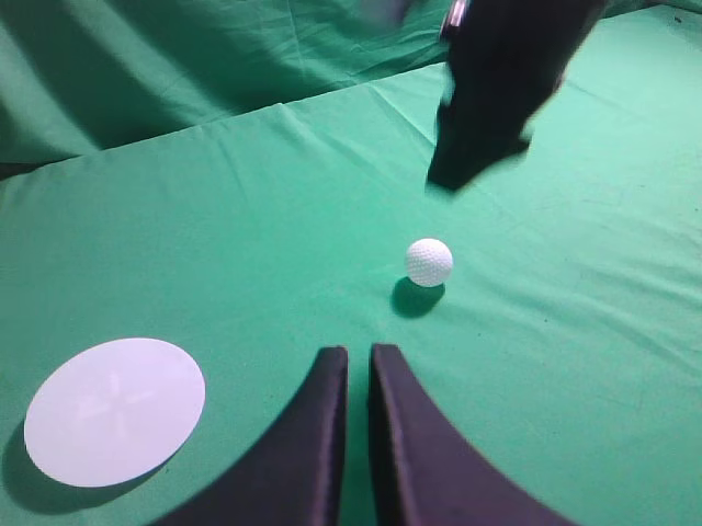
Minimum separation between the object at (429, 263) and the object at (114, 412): 18 cm
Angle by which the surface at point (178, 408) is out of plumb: 85 deg
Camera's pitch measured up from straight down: 48 deg
